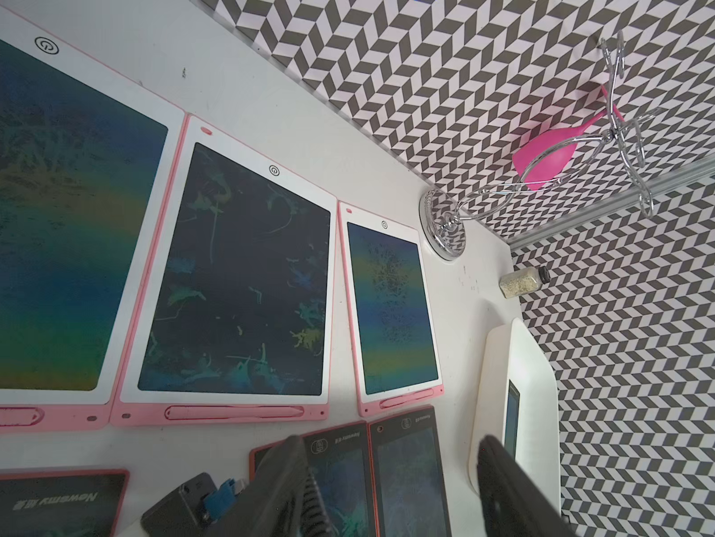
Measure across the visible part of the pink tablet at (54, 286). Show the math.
True size: about 30.3 cm
Edge pixels: (54, 36), (54, 429)
Size in the image = 429 - 36 = 393 px
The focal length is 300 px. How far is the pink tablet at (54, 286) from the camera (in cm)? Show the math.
Distance from the camera = focal length * true size / size in the image = 300 * 30.3 / 393 = 23.1 cm
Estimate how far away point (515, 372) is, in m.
0.715
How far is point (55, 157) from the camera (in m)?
0.240
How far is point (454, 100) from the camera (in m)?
0.536
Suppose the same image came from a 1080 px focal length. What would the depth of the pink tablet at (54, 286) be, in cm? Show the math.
Distance from the camera = focal length * true size / size in the image = 1080 * 30.3 / 393 = 83.3 cm
